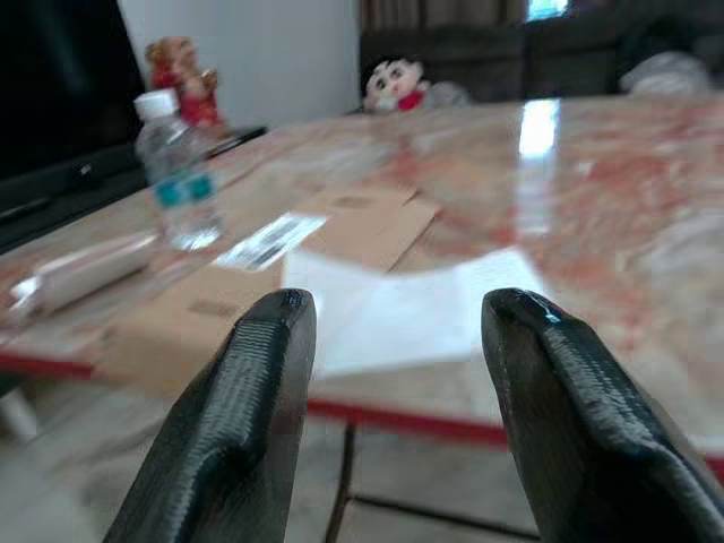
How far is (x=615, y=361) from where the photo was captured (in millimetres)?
66

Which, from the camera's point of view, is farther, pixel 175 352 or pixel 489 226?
pixel 489 226

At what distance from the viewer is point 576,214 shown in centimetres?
40.6

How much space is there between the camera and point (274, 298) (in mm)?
89

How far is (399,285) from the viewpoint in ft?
1.059

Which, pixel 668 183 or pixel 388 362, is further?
pixel 668 183

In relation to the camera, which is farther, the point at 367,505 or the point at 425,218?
the point at 367,505

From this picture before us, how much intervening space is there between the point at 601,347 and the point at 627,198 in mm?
421

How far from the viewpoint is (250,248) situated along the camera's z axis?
392 millimetres

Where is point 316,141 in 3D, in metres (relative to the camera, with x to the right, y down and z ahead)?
(-0.088, -0.236, 0.846)

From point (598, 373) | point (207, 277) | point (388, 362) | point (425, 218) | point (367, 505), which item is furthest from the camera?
point (367, 505)

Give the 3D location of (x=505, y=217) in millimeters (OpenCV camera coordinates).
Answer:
(129, -47, 417)

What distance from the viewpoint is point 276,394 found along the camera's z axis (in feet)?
0.204

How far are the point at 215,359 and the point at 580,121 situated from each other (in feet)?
2.767

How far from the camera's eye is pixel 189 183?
16.72 inches

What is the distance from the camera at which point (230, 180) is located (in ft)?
2.235

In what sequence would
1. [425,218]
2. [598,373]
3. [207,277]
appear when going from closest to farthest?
[598,373]
[207,277]
[425,218]

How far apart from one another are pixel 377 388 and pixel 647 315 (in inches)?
6.52

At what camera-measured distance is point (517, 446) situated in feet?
0.267

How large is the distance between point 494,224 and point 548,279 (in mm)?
106

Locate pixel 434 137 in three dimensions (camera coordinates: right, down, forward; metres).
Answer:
(0.119, -0.221, 0.764)

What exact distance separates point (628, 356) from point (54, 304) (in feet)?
1.335

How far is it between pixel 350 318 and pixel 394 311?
0.029 metres
